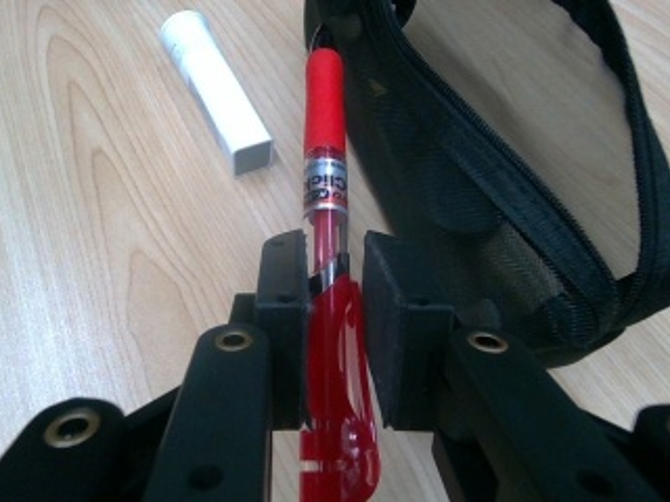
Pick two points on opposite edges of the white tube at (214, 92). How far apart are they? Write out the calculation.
True size ≈ 1.9 cm
Endpoints: (200, 101), (237, 80)
Apparent size = √((237 − 200)² + (101 − 80)²) = 43 px
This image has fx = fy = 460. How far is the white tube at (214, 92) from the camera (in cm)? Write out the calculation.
Distance from the camera = focal length × true size ÷ apparent size = 460 × 1.9 ÷ 43 = 20.3 cm
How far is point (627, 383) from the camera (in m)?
0.17
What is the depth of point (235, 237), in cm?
19.3
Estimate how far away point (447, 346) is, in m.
0.07
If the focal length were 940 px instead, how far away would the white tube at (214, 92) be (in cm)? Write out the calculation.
Distance from the camera = focal length × true size ÷ apparent size = 940 × 1.9 ÷ 43 = 41.5 cm
